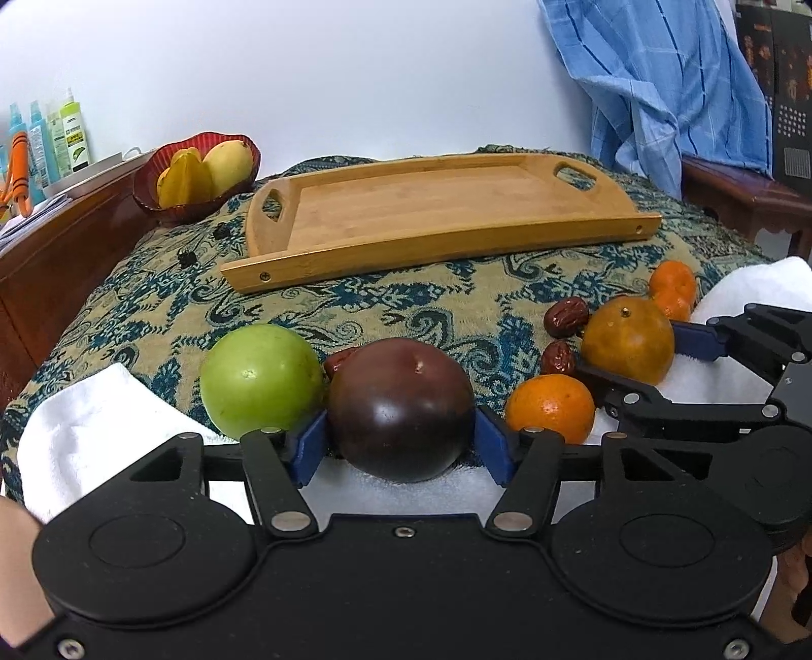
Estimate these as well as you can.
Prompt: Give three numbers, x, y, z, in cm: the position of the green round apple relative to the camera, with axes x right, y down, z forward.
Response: [-5.8, 2.5, 14.5]

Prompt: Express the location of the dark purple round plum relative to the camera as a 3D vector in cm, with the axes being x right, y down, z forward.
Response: [-0.1, 3.1, 12.8]

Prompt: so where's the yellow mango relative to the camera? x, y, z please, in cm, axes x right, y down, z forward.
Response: [-25.2, -23.0, 47.1]

